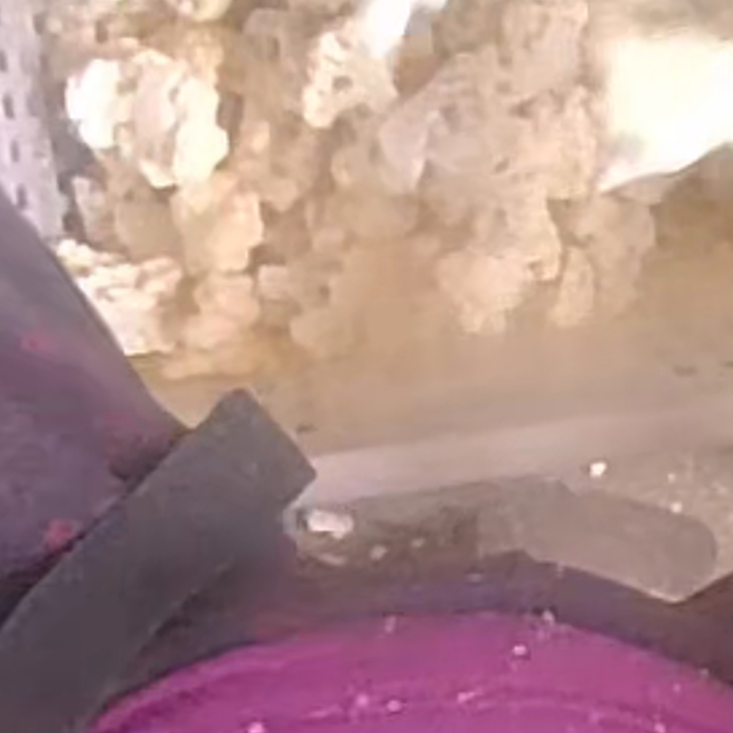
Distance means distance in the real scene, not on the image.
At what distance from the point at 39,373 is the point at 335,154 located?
238 mm

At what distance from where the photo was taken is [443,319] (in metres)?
0.598

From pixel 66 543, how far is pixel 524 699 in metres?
0.112

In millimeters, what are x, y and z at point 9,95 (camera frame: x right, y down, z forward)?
(-126, -96, 558)

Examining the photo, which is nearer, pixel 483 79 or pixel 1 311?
pixel 1 311

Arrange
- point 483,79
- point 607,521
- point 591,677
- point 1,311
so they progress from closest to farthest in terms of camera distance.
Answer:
1. point 591,677
2. point 1,311
3. point 483,79
4. point 607,521

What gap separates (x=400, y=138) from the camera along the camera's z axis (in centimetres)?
54.6

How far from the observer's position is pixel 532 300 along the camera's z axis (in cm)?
59.7

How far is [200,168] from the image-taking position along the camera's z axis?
22.82 inches

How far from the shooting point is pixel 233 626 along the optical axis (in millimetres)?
344

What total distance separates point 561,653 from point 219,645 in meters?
0.072

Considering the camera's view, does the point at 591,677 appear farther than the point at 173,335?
No

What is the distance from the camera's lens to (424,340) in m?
0.593

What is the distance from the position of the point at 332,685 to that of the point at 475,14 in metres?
0.324

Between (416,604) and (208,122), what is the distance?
27.9 cm

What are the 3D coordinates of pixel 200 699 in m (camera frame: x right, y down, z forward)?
(-0.033, 0.066, 0.324)

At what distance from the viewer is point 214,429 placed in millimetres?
401

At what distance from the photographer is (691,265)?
2.005 ft

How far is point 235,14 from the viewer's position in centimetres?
59.0

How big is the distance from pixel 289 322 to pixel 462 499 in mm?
192

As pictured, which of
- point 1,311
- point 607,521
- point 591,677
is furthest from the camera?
point 607,521

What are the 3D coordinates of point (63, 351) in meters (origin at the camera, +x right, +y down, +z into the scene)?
(-0.071, -0.004, 0.378)

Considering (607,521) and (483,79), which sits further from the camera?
(607,521)
